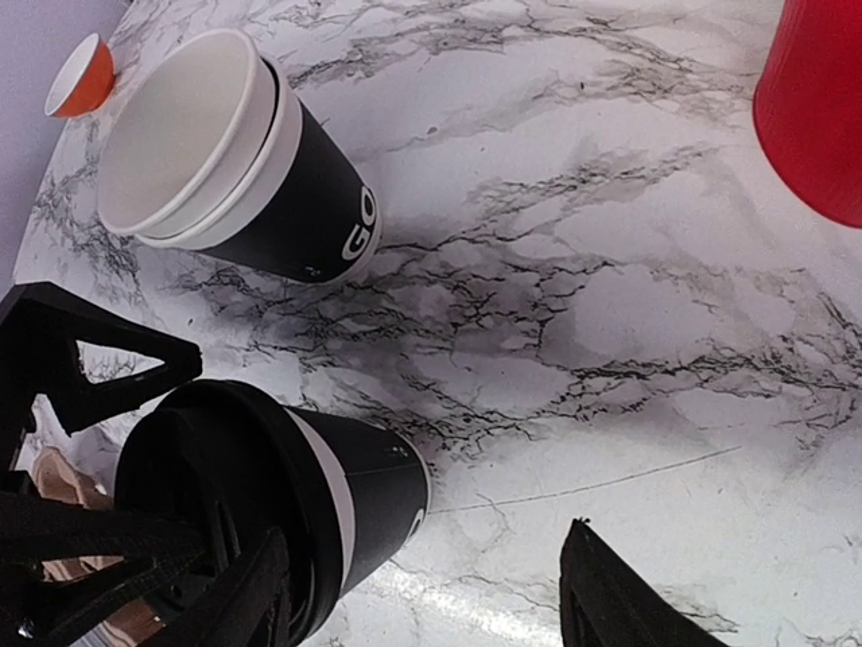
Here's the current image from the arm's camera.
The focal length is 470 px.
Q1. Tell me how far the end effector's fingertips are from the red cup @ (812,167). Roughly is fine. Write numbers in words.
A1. Twenty-one centimetres

